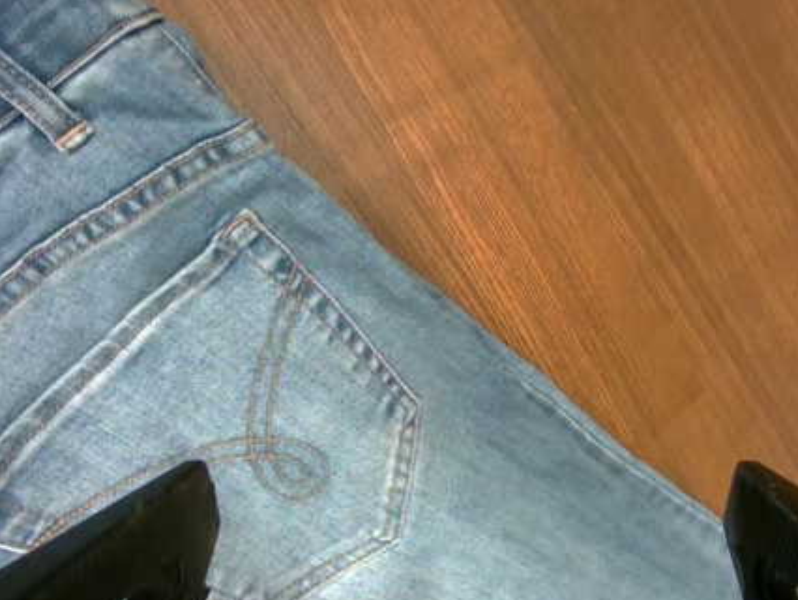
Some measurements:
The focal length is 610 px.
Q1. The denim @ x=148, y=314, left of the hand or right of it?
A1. Left for the denim @ x=148, y=314.

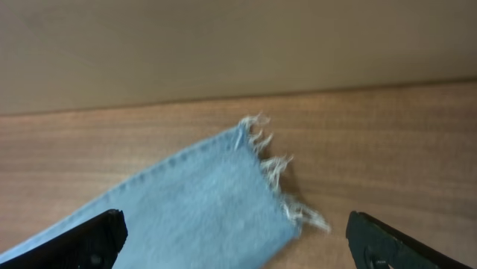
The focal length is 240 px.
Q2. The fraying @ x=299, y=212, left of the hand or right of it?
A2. Right for the fraying @ x=299, y=212.

